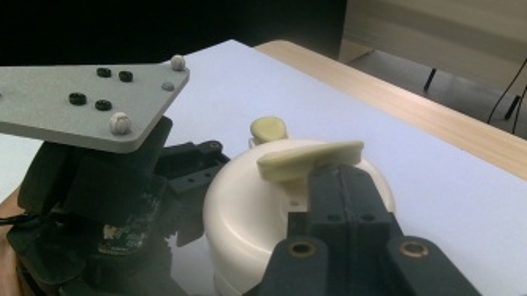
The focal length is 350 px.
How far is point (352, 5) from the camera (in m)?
1.513
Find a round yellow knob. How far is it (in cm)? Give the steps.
Location: (268, 129)
Opposite edges: (252, 133), (285, 125)
Size in the image = √((285 − 252)² + (133 − 125)²) = 34 px
Actual size ≈ 1.8 cm
Depth = focal length × actual size ÷ size in the image = 350 × 1.8 ÷ 34 = 18.5 cm
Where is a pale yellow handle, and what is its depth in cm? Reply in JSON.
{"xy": [310, 160], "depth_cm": 10.2}
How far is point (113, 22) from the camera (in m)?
0.723
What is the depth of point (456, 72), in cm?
139.1
